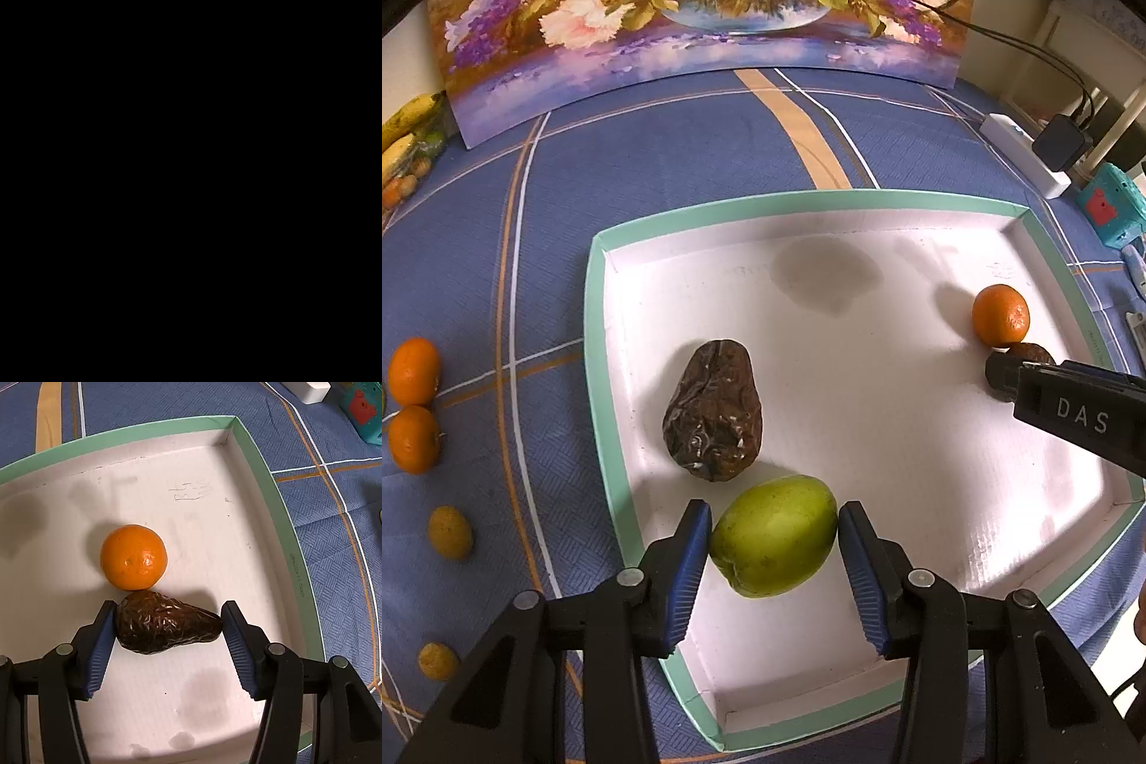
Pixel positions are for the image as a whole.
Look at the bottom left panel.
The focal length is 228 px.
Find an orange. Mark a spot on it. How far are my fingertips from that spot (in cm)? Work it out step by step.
Where the fingertips would meet: at (169, 609), depth ≈ 12.9 cm
Orange: at (133, 558), depth ≈ 10.9 cm
Ahead = object depth - fingertip depth = 10.9 - 12.9 = -2.0 cm
Right of the fingertips ≈ -1.7 cm
Down from the fingertips ≈ -3.1 cm
Straight-line distance = √(ahead² + right² + down²) = √((-2.0)² + (-1.7)² + (-3.1)²) = 4.1 cm
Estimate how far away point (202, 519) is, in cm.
14.5
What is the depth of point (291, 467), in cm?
15.9
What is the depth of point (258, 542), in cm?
14.1
